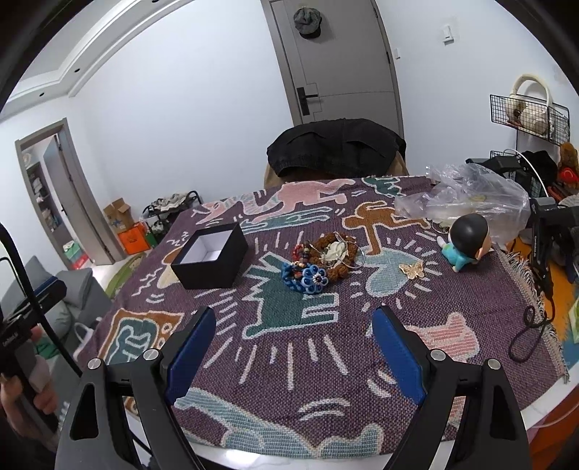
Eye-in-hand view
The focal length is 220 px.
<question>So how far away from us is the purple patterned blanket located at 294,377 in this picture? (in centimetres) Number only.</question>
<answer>21.9</answer>
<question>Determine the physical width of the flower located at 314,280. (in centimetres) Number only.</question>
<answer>3.9</answer>
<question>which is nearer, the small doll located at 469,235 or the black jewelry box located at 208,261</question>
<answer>small doll</answer>
